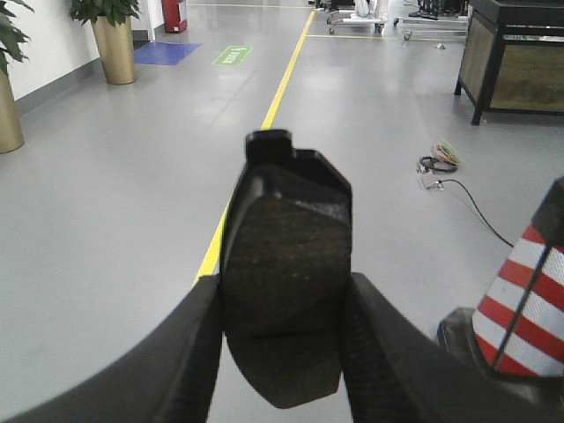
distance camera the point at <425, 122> Depth: 2.92 m.
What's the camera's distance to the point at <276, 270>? The point at <276, 270> sits about 0.11 m away.
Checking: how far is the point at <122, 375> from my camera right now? Maybe 0.07 m.
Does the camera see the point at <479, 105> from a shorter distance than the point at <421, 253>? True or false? false
